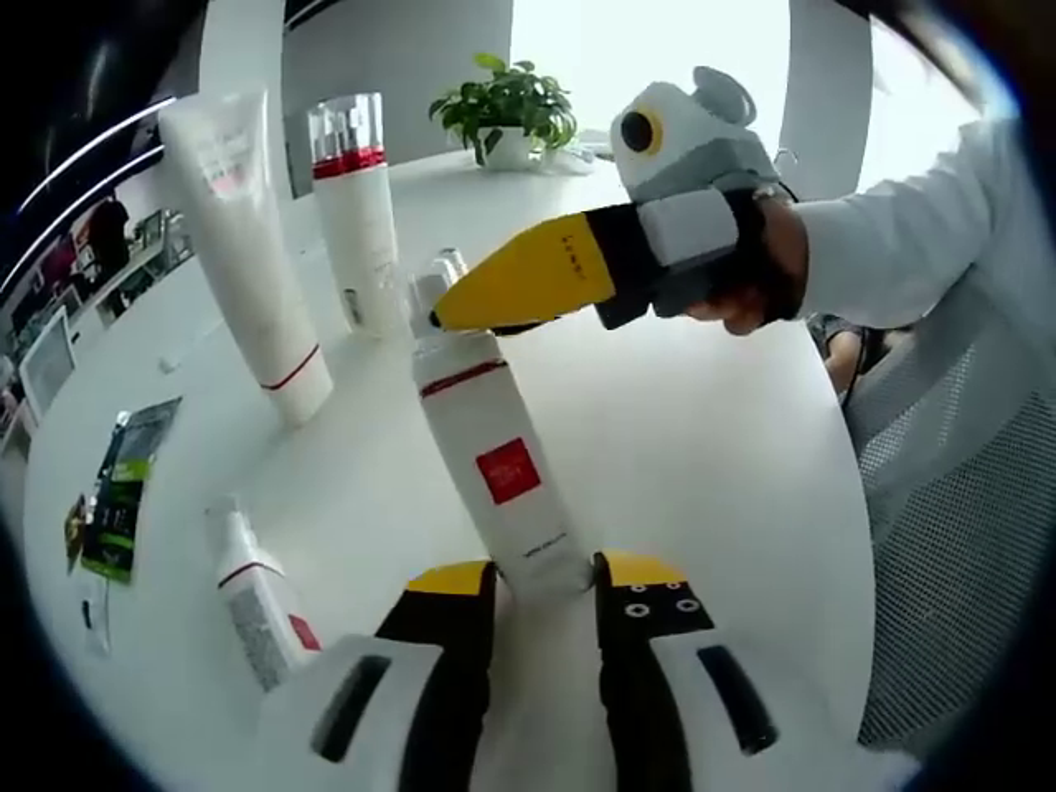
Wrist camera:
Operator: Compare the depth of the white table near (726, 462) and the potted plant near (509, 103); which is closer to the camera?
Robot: the white table
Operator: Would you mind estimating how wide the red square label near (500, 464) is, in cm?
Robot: 1.5 centimeters
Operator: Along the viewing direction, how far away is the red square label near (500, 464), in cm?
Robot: 9.7 centimeters
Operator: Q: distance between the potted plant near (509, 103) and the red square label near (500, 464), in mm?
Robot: 906 millimeters
